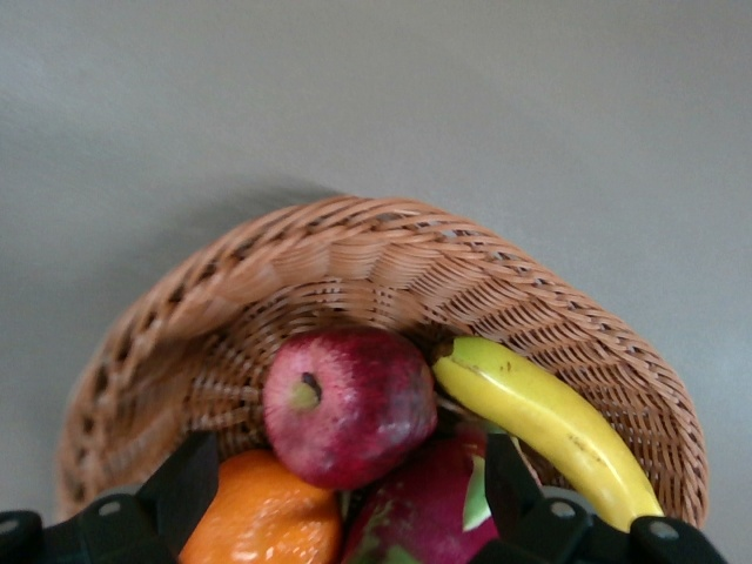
the dark red apple at (x=346, y=405)_width:
7.7 cm
estimated depth of the dark red apple at (x=346, y=405):
17.8 cm
d(the dark red apple at (x=346, y=405), the orange fruit at (x=263, y=517)):
6.1 cm
the orange fruit at (x=263, y=517) z distance from camera:
18.7 cm
